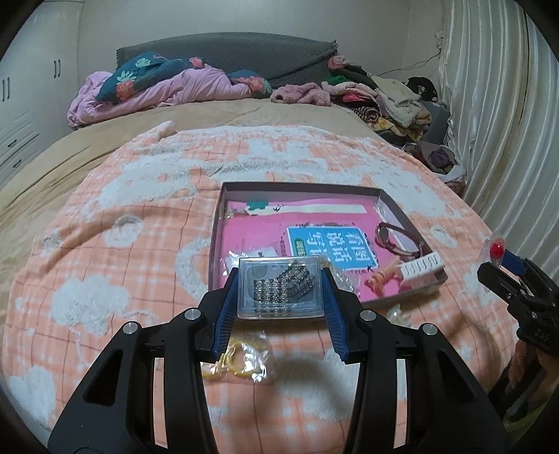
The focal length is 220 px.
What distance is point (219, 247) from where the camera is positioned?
0.269 meters

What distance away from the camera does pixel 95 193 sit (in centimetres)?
33.8

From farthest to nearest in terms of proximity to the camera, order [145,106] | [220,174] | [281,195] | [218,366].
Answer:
[145,106]
[220,174]
[281,195]
[218,366]

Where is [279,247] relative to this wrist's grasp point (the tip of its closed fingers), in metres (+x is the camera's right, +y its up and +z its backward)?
(0.001, 0.002, -0.156)

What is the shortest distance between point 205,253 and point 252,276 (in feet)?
0.609

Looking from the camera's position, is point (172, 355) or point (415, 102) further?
point (415, 102)

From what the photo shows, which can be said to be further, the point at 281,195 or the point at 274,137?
the point at 274,137

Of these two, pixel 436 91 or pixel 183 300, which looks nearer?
pixel 183 300

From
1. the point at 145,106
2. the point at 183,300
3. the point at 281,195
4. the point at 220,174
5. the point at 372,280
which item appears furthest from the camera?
the point at 145,106

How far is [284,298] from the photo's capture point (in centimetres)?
10.0

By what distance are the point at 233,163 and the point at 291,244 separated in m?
0.268

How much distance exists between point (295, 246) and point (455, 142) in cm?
195.0

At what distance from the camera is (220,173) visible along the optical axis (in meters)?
0.428

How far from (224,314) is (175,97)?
1.459 metres

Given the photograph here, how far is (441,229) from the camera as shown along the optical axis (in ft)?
1.188

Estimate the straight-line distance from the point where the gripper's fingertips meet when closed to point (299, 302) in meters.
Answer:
0.032

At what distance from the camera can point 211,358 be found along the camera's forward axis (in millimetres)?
61

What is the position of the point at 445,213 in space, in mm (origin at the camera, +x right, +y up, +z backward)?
(411, 23, -416)

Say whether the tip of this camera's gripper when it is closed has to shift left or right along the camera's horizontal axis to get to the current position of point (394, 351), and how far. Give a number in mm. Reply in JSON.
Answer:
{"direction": "right", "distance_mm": 38}

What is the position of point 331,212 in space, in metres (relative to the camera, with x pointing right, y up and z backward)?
(0.090, 0.018, -0.366)

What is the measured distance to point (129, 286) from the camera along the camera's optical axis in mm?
208

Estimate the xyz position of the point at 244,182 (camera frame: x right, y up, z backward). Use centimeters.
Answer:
(-5.6, 6.5, -34.7)

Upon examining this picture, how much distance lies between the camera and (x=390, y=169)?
22.78 inches

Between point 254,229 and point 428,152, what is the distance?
1.590 metres

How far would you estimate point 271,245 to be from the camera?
11.34 inches

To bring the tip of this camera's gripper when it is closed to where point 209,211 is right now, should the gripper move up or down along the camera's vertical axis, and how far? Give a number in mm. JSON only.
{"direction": "up", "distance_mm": 53}

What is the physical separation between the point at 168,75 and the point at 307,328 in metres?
1.546
